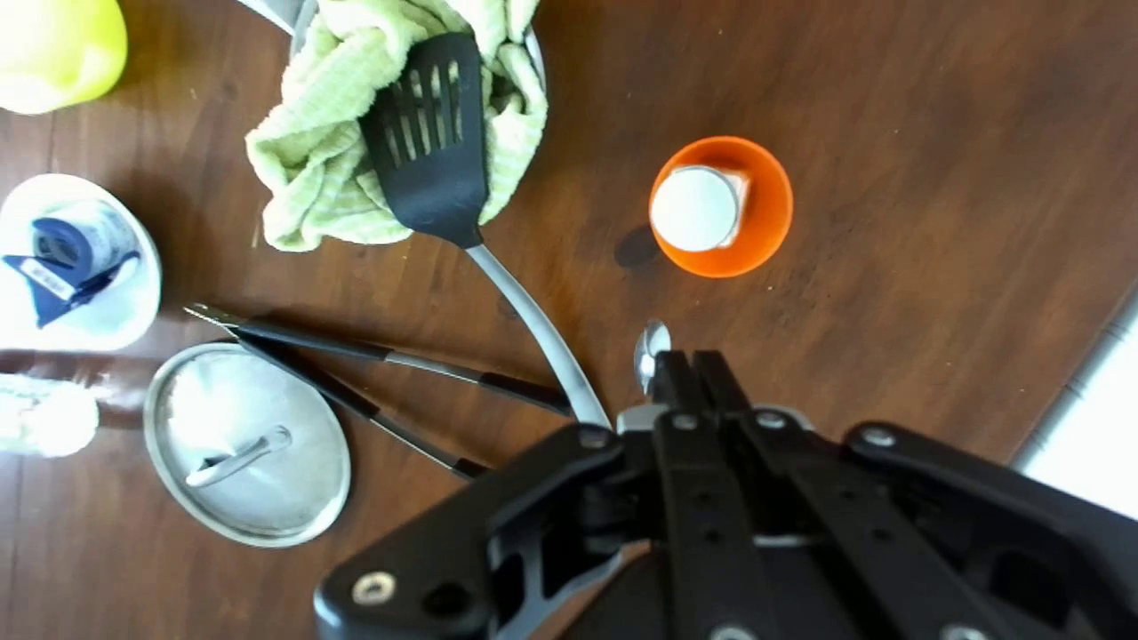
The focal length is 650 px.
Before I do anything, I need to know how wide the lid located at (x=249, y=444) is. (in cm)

19.4 centimeters

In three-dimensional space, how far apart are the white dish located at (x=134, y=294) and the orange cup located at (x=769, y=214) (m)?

0.478 meters

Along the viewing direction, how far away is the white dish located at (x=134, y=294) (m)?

0.511 meters

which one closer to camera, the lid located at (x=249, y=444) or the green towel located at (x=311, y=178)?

The green towel

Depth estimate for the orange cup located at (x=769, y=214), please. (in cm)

36.6 centimeters

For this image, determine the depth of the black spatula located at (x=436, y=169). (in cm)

36.7 centimeters

